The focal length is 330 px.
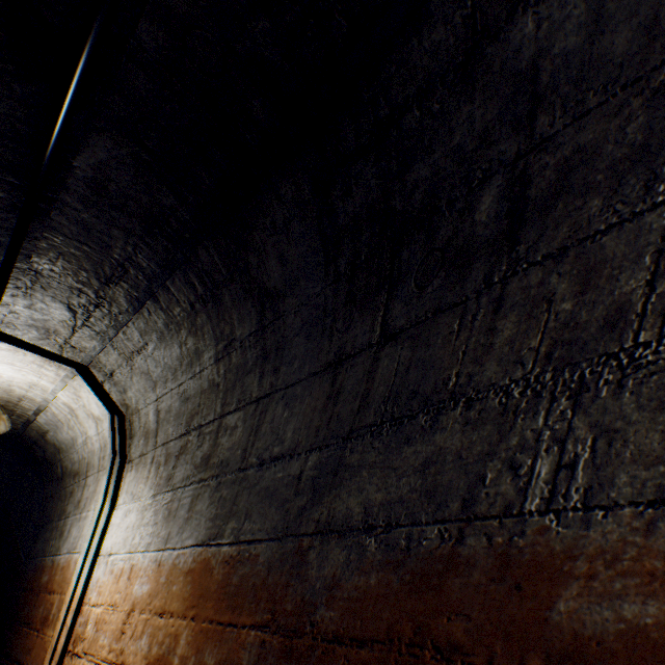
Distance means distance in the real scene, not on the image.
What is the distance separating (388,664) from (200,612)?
97 cm

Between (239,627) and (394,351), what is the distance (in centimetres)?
120

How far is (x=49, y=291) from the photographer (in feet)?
5.28

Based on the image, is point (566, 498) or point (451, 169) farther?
point (451, 169)

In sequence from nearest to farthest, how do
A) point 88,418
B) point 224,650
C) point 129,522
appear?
point 224,650, point 129,522, point 88,418

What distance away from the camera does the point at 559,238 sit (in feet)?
2.69

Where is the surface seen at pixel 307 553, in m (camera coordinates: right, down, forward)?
(-0.09, 0.75, 1.13)

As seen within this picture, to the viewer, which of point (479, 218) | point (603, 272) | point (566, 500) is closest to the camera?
point (566, 500)

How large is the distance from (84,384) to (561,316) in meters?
2.84

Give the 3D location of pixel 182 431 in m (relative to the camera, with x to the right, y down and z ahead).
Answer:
(-0.85, 0.56, 1.89)

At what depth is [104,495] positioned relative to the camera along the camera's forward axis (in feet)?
7.68

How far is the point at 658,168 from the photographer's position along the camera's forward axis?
71cm

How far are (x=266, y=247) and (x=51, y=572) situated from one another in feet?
12.1

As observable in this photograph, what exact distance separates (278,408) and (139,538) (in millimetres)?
1409

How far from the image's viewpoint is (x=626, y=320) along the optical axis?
0.72 meters

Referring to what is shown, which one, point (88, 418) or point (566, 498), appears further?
point (88, 418)

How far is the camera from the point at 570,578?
2.22 feet

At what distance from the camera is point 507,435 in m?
0.81

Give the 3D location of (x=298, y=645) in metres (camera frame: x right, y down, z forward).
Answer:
(-0.11, 1.00, 1.07)

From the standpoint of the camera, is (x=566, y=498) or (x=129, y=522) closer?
(x=566, y=498)

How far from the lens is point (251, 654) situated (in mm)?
1187

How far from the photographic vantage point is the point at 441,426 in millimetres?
929

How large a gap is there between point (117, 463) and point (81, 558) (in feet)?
2.45
